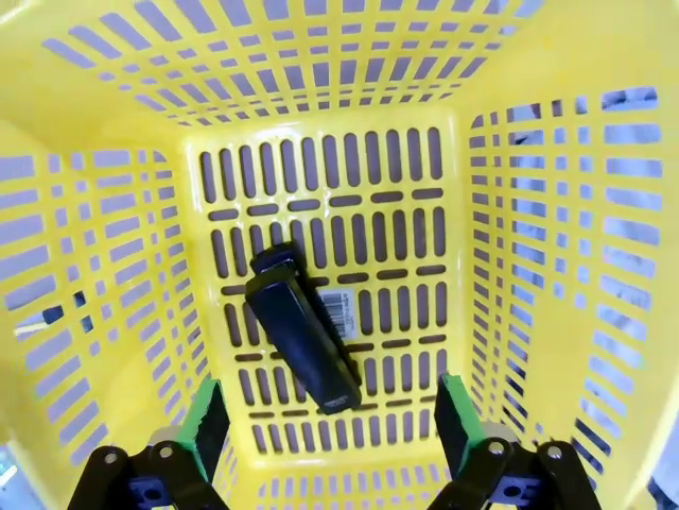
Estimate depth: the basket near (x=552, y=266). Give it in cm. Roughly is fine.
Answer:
17 cm
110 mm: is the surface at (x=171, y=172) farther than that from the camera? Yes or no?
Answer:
yes
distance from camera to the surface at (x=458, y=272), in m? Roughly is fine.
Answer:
0.26 m
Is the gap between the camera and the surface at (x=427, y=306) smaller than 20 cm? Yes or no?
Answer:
no
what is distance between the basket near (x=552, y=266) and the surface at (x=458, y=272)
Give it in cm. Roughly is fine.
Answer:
10 cm
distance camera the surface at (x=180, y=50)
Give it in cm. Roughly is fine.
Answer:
12 cm
